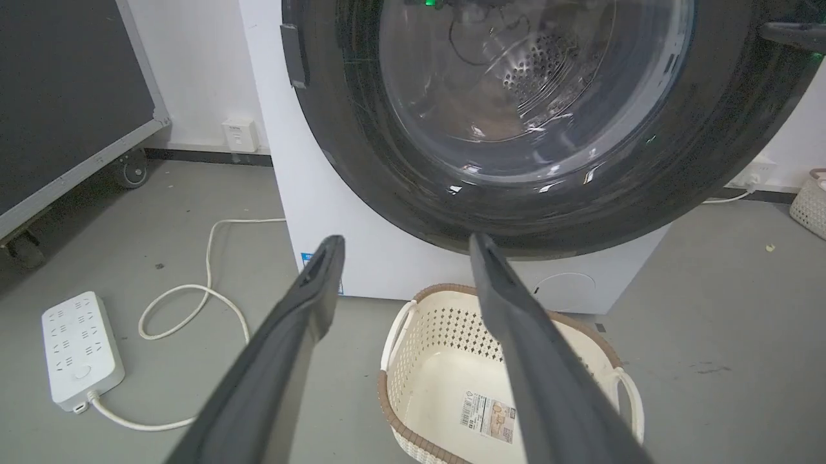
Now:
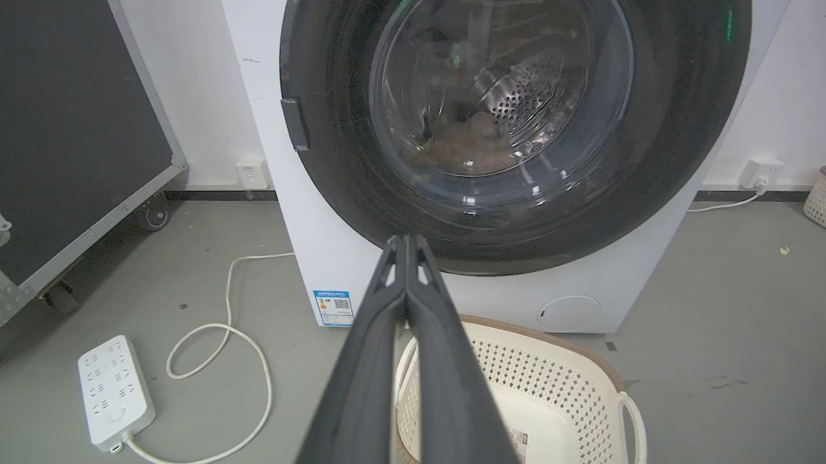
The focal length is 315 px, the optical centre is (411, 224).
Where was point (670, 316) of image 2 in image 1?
[659, 302]
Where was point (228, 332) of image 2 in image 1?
[207, 294]
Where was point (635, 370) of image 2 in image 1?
[624, 351]
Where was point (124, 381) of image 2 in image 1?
[92, 339]
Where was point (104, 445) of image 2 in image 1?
[66, 404]
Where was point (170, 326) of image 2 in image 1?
[144, 285]
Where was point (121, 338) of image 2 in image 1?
[90, 294]
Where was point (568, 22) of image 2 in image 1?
out of view
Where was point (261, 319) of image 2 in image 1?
[242, 283]
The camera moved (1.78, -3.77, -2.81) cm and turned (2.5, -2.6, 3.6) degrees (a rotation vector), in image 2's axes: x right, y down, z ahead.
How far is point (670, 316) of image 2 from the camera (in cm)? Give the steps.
In image 1: (659, 302)
Lens distortion: too large to triangulate
Depth by eye ≈ 68.7 cm
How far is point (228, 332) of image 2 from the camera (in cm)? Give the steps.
In image 1: (207, 294)
Lens distortion: small
With the camera's turn undone = (207, 294) rotated by (-2.5, 2.6, -3.6) degrees = (230, 319)
Shift in y = 319 - 332 = -13 px
Pixels from centre = 319 - 224 = 95 px
Depth = (focal length * move down - pixels from centre * move ahead) / shift = (315 * (-3.77) - 95 * (-2.81)) / (-13) = (-1187.55 - (-266.95)) / (-13) = -920.6 / (-13) = 70.8 cm
